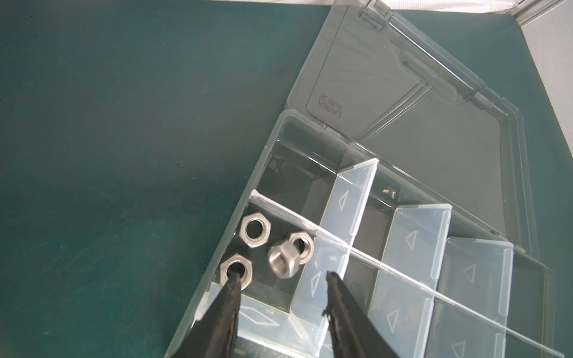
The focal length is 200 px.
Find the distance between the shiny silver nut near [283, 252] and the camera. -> 15.7 cm
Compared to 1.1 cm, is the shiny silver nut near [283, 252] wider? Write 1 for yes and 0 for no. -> 1
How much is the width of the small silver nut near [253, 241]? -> 2.6 cm
